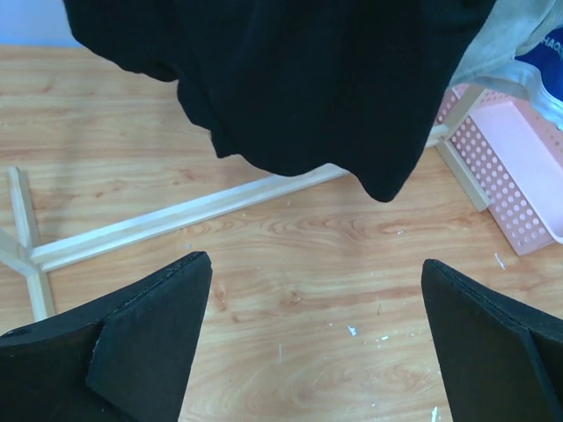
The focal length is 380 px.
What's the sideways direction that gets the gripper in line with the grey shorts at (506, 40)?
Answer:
right
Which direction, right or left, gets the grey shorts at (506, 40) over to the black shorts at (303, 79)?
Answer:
left
